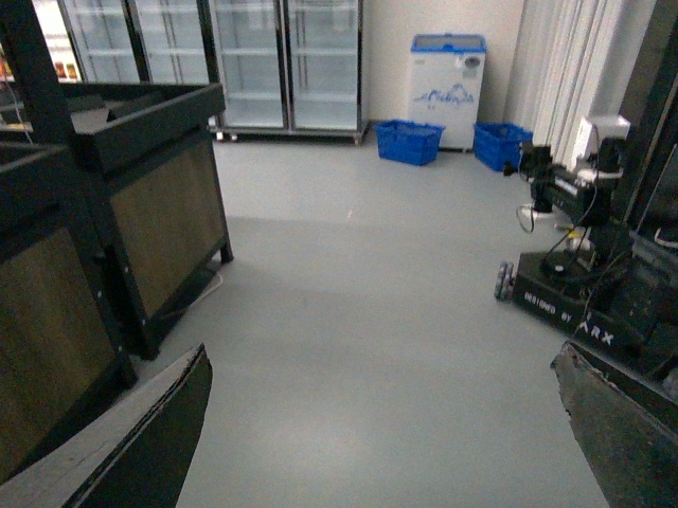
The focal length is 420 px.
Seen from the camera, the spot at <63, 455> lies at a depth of 66 millimeters.
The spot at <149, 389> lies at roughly 82 millimeters from the camera.
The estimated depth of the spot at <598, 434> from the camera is 85 millimeters.
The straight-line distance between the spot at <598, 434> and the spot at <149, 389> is 90 millimeters.
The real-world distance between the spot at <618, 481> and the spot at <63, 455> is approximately 100 millimeters.
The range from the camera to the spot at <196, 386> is 92 millimeters.
